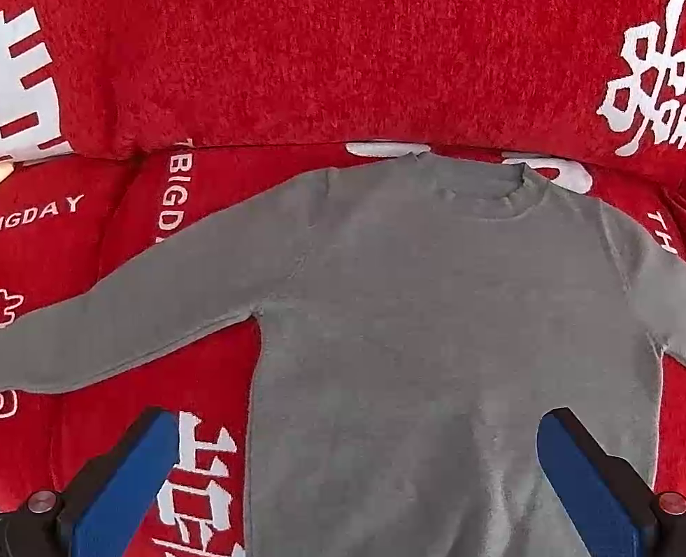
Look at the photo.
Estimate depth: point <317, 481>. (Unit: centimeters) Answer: Around 34.0 centimeters
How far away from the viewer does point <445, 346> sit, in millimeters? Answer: Around 388 millimeters
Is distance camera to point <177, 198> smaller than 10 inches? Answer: No
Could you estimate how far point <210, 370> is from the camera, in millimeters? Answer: Around 396 millimeters
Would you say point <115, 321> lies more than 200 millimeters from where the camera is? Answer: Yes
